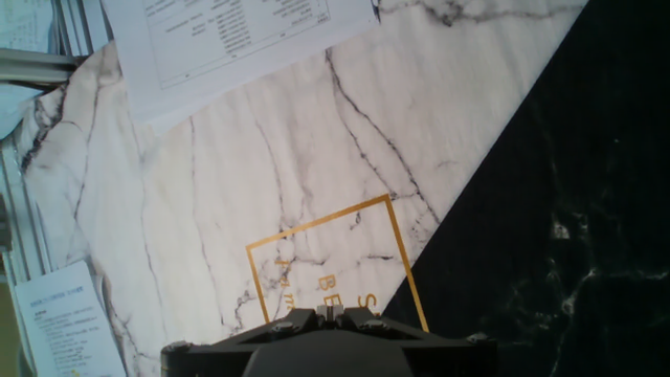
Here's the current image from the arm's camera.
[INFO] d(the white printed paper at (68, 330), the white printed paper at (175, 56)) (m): 0.416
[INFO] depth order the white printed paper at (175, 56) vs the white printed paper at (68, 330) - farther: white printed paper at (68, 330)
